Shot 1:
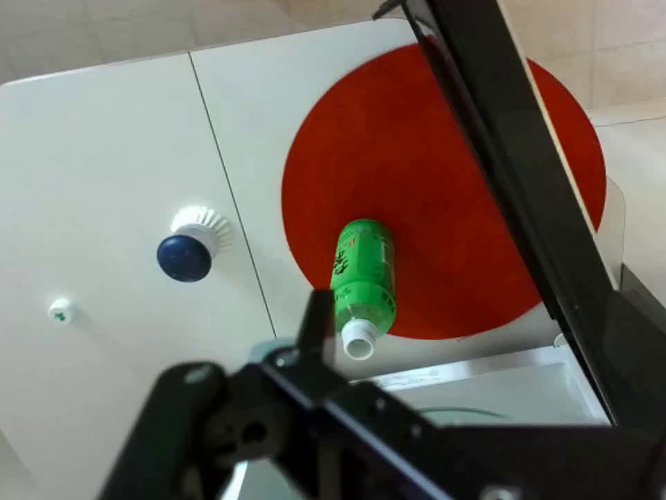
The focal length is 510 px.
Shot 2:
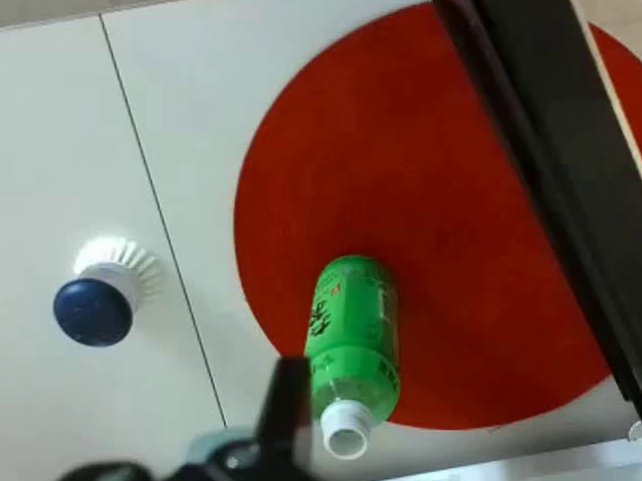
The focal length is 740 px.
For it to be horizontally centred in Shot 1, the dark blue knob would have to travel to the right.
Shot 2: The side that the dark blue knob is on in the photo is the left.
